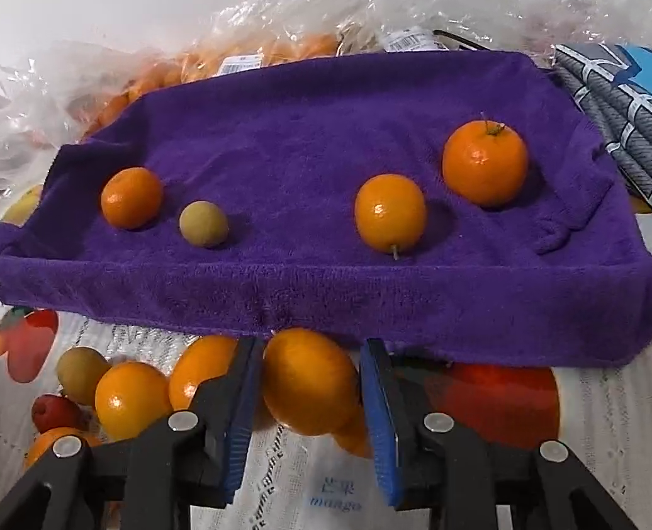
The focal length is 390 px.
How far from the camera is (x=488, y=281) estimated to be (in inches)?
4.42

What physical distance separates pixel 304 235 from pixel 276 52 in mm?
210

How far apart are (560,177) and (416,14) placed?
0.215m

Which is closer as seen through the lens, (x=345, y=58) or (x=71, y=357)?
(x=71, y=357)

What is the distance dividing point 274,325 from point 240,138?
6.97 inches

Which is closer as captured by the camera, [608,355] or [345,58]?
[608,355]

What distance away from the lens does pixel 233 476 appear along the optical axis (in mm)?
67

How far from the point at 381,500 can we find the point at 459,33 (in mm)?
320

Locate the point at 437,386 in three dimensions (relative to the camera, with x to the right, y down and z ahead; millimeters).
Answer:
(40, 44, 130)

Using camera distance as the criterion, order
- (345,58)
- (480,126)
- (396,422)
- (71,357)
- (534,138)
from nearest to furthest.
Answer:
(396,422), (71,357), (480,126), (534,138), (345,58)

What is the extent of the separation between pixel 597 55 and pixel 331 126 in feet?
0.626

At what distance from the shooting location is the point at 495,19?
10.24 inches

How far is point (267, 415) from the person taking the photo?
130mm

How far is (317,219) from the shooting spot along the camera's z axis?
19.3cm

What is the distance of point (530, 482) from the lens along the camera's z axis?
0.060 meters

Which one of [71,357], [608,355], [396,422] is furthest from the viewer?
[71,357]

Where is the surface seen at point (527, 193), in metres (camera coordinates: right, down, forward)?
(0.102, -0.035, 0.174)

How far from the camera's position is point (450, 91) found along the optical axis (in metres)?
0.244

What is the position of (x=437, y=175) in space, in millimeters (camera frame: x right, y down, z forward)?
(60, -47, 197)

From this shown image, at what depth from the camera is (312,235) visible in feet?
0.612

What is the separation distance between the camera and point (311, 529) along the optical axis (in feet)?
0.345

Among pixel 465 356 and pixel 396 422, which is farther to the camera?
pixel 465 356
